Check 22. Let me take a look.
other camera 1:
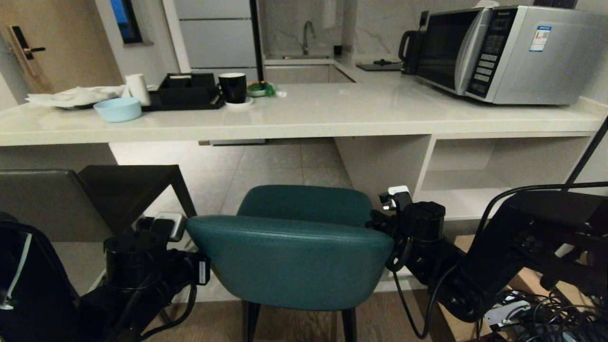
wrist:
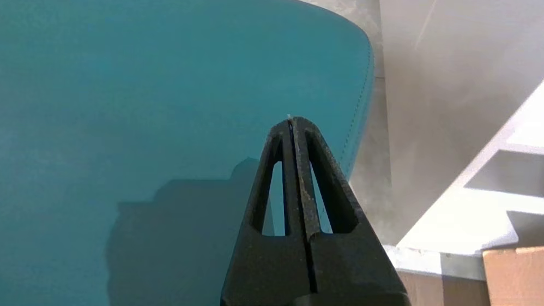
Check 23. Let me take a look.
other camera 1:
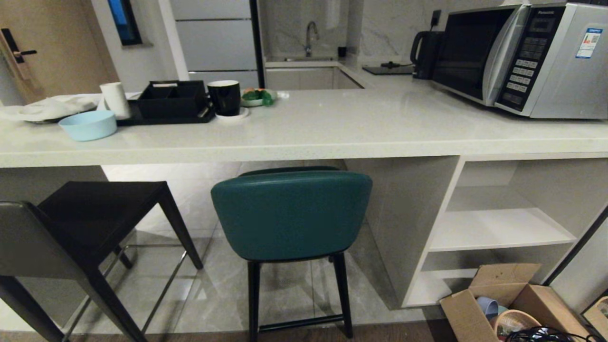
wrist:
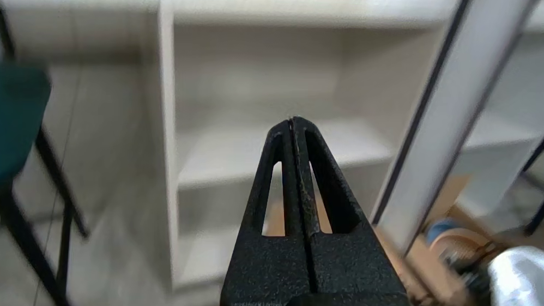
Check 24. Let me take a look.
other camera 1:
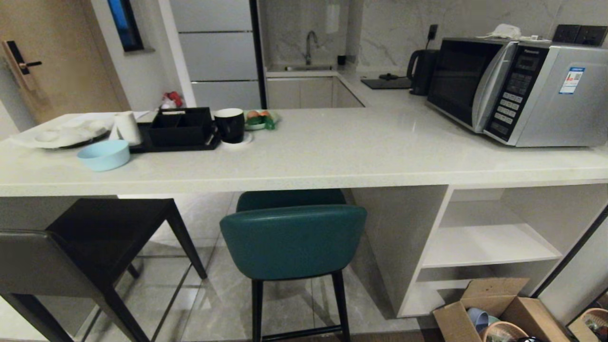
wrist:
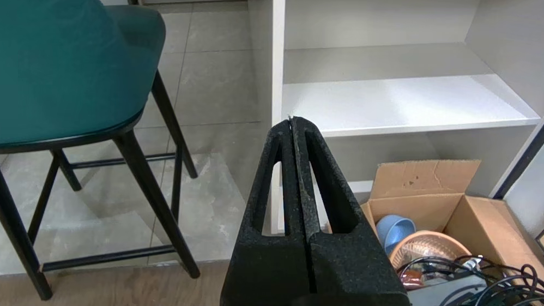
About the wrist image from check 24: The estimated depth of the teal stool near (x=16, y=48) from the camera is 433 mm.
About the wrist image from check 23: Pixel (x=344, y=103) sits 1102 mm from the camera.
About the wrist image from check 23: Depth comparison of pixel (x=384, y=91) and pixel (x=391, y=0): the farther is pixel (x=384, y=91).
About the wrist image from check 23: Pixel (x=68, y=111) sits 1713 mm from the camera.
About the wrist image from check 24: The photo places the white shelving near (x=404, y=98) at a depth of 795 mm.
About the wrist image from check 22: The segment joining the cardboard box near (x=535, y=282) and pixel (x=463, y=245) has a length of 121 mm.
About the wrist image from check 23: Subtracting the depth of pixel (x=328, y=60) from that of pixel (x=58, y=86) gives 801 mm.
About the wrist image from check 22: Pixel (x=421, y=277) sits 778 mm from the camera.
